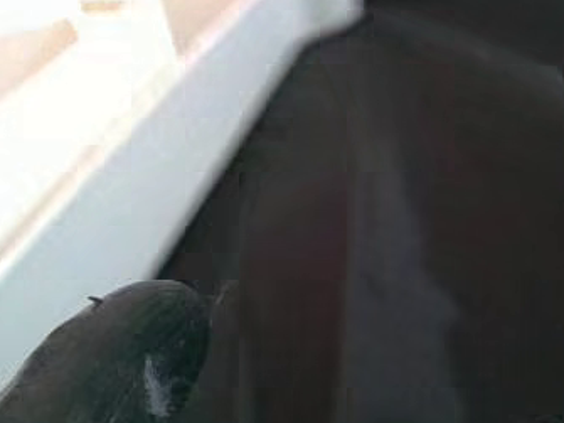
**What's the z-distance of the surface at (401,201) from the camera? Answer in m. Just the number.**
0.197

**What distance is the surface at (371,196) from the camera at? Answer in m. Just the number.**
0.203

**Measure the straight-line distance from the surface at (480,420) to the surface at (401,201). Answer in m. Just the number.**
0.084

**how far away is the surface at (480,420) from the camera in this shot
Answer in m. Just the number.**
0.124

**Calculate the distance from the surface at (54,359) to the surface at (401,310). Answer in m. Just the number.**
0.097

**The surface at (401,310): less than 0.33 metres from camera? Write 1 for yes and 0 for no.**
1

